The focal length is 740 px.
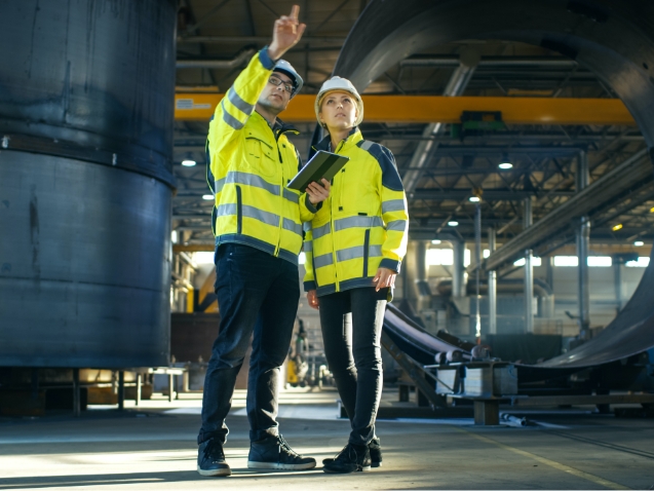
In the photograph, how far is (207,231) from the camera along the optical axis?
2981cm

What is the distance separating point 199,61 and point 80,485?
11754mm

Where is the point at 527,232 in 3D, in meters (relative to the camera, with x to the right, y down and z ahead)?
(5.93, -0.38, 21.77)

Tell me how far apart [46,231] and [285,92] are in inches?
134

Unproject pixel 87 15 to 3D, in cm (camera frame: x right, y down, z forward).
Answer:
(-197, -189, 608)

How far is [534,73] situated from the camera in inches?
578

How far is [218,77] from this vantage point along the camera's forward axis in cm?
1493

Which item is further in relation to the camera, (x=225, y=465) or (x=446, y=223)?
(x=446, y=223)

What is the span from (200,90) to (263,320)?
11884 millimetres

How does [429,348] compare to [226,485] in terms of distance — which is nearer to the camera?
[226,485]

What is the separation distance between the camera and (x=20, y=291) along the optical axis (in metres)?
5.56

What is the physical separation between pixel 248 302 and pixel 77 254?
3.58m

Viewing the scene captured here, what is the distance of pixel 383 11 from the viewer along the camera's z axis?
5.33m

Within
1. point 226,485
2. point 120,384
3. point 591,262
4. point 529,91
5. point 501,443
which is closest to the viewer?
point 226,485

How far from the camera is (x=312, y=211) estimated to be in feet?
9.65

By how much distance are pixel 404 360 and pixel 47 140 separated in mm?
3254

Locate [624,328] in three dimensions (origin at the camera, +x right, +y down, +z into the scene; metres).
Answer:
(2.46, 0.68, 6.08)

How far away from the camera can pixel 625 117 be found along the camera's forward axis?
12283mm

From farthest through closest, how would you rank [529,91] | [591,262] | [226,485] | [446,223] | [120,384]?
[591,262]
[446,223]
[529,91]
[120,384]
[226,485]

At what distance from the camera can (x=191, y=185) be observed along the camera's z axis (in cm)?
2252

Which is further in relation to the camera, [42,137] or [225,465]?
[42,137]

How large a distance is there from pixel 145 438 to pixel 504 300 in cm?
2787

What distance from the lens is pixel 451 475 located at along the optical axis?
2444 millimetres
